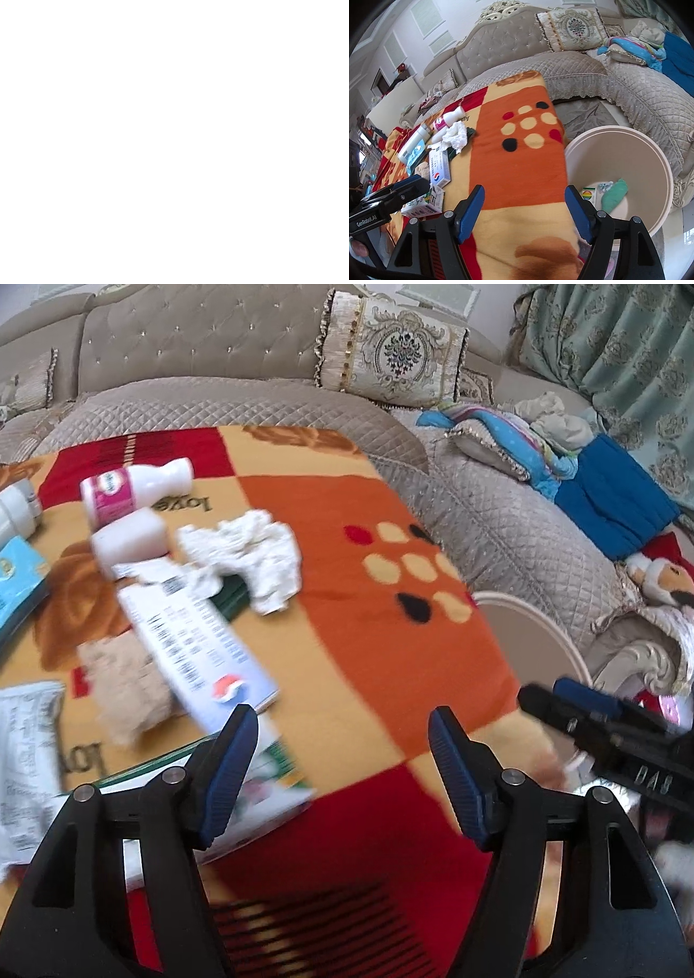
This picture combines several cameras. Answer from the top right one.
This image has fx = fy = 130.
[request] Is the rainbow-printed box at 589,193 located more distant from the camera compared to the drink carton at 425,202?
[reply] Yes.
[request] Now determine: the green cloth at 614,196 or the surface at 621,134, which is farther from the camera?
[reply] The green cloth at 614,196.
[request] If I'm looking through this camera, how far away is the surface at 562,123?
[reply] 0.934 m.
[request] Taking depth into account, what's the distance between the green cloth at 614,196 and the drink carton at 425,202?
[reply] 0.501 m.
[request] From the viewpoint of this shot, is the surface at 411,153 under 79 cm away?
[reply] Yes.
